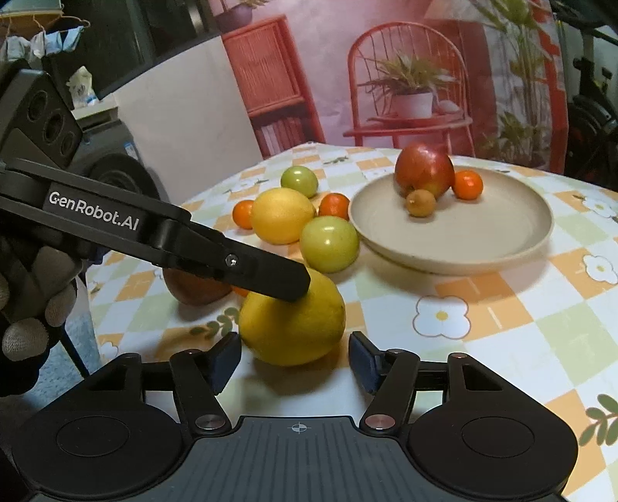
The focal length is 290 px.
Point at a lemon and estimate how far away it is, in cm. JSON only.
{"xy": [284, 333], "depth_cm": 12.7}
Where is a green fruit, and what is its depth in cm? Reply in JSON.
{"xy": [299, 178], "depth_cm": 35.2}
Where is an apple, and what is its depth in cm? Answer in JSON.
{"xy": [421, 168], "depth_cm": 24.9}
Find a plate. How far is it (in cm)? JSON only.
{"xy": [503, 229], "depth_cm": 20.9}
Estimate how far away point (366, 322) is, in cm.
18.4
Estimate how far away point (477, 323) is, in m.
0.153
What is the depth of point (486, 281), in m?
0.177
